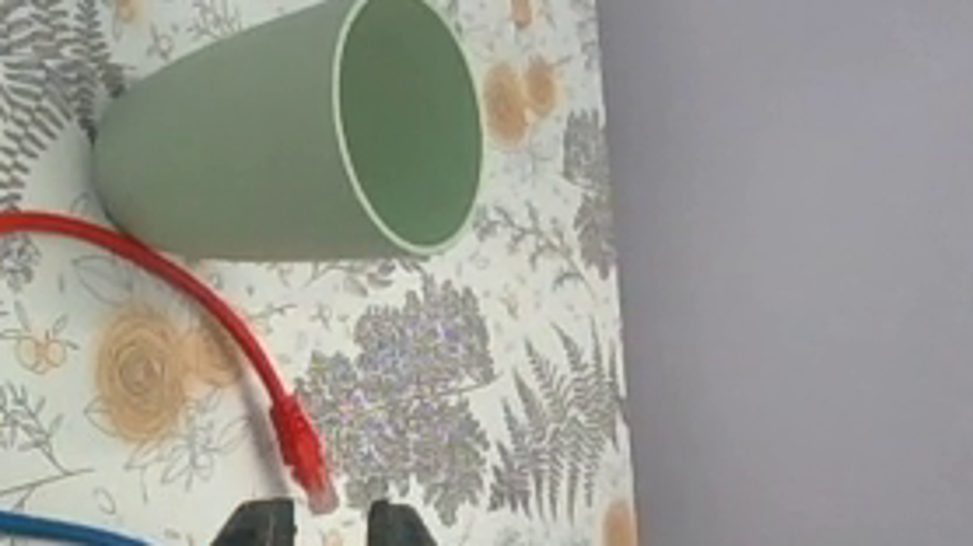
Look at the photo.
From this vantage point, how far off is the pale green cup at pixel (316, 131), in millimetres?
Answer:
362 mm.
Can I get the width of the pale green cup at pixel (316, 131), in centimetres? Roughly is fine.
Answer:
7 cm.
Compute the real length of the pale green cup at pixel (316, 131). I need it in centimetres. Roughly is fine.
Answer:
12 cm.
